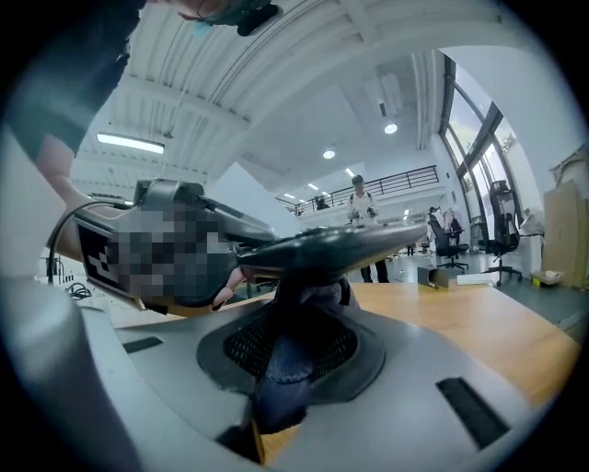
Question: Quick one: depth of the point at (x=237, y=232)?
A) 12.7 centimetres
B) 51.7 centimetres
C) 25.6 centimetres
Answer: A

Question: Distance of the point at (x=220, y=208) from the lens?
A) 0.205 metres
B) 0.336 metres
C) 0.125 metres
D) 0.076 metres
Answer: C

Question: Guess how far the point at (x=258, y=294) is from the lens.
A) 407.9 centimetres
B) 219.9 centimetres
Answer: B

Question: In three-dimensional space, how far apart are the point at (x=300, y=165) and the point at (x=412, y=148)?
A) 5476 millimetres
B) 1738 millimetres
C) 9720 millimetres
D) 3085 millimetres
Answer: A

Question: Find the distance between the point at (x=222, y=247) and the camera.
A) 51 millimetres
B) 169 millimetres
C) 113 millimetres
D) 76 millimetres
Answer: C

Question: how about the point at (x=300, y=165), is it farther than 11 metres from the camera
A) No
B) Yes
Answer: A

